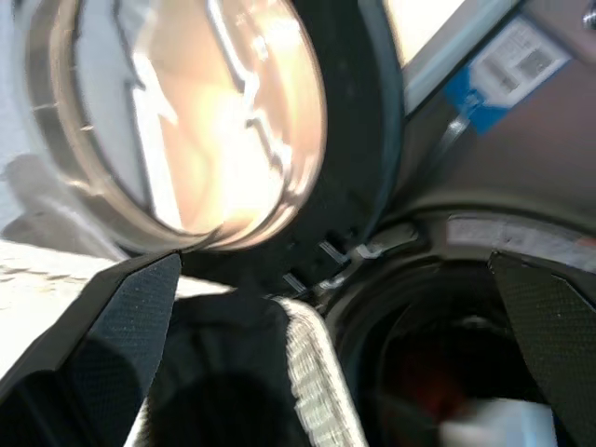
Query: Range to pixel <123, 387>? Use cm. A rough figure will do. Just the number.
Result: 8
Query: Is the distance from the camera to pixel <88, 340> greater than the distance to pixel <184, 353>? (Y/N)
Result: N.
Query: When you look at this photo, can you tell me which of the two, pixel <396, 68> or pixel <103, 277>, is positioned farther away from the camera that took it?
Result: pixel <396, 68>
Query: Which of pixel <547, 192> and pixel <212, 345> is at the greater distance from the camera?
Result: pixel <212, 345>
